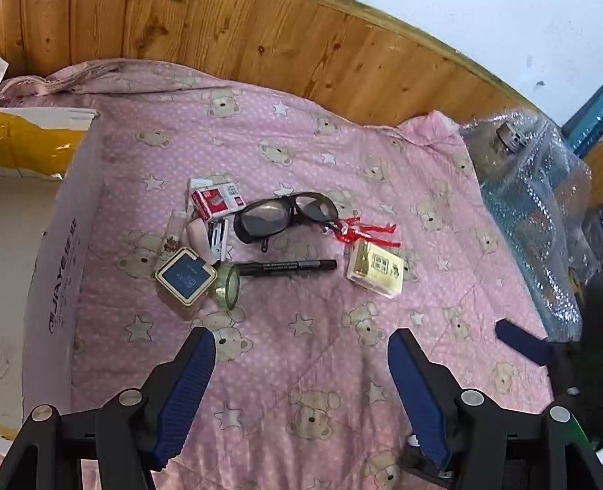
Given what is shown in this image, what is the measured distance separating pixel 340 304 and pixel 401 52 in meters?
0.424

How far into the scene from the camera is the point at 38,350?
0.545 ft

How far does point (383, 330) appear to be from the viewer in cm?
39.6

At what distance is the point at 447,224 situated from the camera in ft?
1.787

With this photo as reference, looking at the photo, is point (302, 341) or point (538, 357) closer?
point (538, 357)

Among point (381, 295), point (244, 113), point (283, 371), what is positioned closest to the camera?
point (283, 371)

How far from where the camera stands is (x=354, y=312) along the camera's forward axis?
396mm

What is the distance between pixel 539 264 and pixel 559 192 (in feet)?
0.771

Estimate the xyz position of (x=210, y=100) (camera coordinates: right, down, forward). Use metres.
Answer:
(-0.138, -0.220, 0.446)

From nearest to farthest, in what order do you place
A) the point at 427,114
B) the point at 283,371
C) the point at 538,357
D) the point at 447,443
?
the point at 447,443
the point at 538,357
the point at 283,371
the point at 427,114

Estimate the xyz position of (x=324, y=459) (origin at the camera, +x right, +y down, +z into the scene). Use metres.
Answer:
(0.025, 0.227, 0.290)

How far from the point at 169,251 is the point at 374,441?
318mm

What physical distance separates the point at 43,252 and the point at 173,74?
0.362 m

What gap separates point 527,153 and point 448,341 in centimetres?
50.9

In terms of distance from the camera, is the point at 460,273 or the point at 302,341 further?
the point at 460,273

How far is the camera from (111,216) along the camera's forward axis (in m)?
0.338

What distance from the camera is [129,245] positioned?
0.330 m

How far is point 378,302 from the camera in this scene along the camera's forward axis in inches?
16.37

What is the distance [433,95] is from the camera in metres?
0.553

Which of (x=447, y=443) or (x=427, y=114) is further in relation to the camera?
(x=427, y=114)

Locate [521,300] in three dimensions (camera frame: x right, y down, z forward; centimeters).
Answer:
(43.2, 10.8, 52.3)

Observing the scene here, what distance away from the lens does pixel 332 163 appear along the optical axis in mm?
516

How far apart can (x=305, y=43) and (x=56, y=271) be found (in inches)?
17.85
